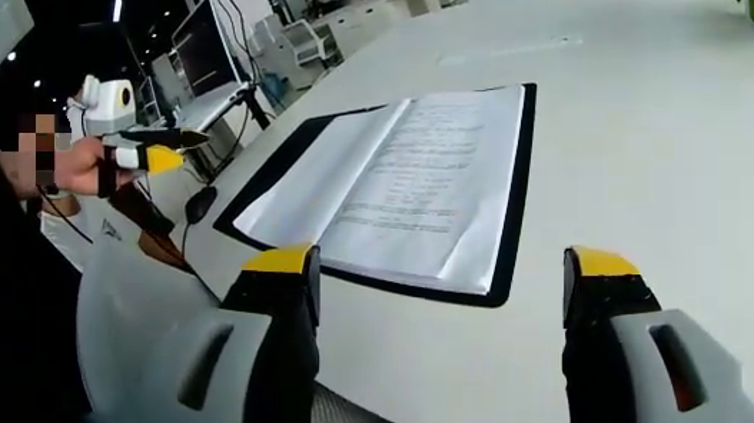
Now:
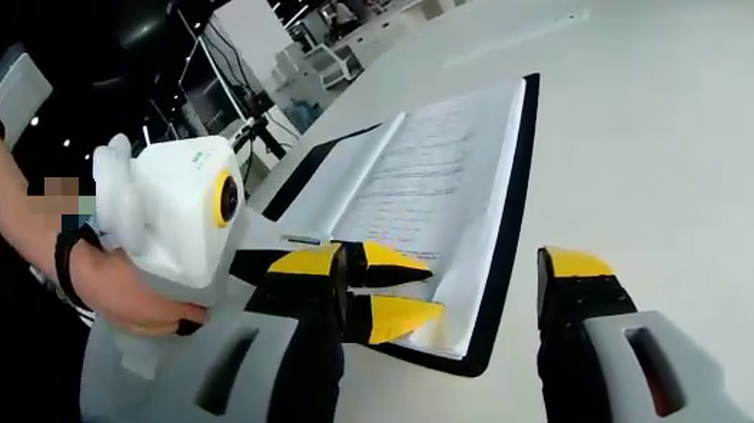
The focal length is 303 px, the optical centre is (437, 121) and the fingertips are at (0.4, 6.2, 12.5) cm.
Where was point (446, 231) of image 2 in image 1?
[464, 197]
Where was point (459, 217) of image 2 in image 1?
[476, 188]
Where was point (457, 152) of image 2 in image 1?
[467, 137]
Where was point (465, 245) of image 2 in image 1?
[483, 208]
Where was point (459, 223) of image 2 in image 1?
[476, 192]
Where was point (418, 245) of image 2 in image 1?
[438, 205]
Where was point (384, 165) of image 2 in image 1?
[396, 140]
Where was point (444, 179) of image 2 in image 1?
[457, 157]
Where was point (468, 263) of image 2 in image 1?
[486, 222]
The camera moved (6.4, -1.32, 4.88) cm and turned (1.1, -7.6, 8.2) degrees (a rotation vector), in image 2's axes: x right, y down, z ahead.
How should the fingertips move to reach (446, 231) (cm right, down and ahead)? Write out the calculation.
In image 1: (464, 197)
Lens distortion: small
Without the rotation = (464, 197) rotated by (-1.1, 7.6, -8.2) degrees = (517, 197)
Shift in x = 517 − 446 = 71 px
Pixels from centre = 517 − 437 = 80 px
Depth = (focal length × move right − pixels from centre × move ahead) ÷ shift = (303 × 6.4 − 80 × 4.88) ÷ 71 = (1939.2 − 390.4) ÷ 71 = 1548.8 ÷ 71 = 21.8 cm
Right of the camera ≈ 0.7 cm
Down from the camera ≈ 8.3 cm
Offset = (right, down, depth) − fingertips = (0.7, 8.3, 21.8) − (0.4, 6.2, 12.5) = (0.3, 2.1, 9.3) cm
Is that point where the fingertips would close? no
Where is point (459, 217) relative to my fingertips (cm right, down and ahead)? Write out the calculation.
In image 1: (476, 188)
Lens distortion: small
Without the rotation = (476, 188) rotated by (-1.1, 7.6, -8.2) degrees = (528, 187)
Shift in x = 528 − 459 = 69 px
Pixels from centre = 528 − 437 = 91 px
Depth = (focal length × move right − pixels from centre × move ahead) ÷ shift = (303 × 6.4 − 91 × 4.88) ÷ 69 = (1939.2 − 444.08) ÷ 69 = 1495.12 ÷ 69 = 21.7 cm
Right of the camera ≈ 1.7 cm
Down from the camera ≈ 7.2 cm
Offset = (right, down, depth) − fingertips = (1.7, 7.2, 21.7) − (0.4, 6.2, 12.5) = (1.3, 1.0, 9.2) cm
Is that point where the fingertips would close? no
